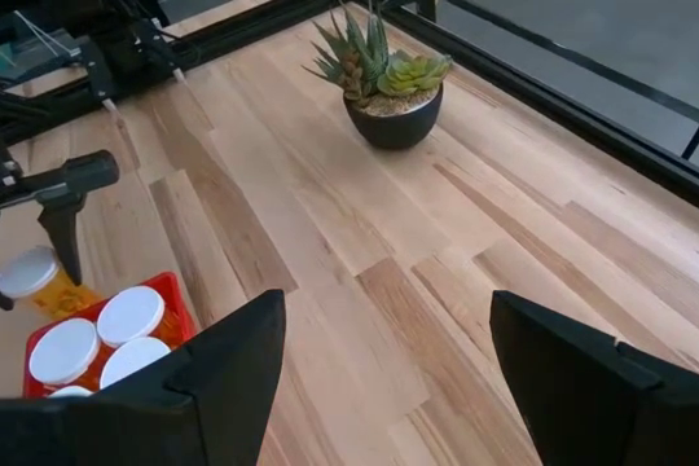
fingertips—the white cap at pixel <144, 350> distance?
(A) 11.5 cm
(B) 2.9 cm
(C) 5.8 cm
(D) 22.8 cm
D
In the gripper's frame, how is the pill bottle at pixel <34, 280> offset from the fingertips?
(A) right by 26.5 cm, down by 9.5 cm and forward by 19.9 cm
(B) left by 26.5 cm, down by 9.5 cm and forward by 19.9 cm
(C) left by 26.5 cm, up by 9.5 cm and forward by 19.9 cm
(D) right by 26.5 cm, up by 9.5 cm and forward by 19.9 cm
B
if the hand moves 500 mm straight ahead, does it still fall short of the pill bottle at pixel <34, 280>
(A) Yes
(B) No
B
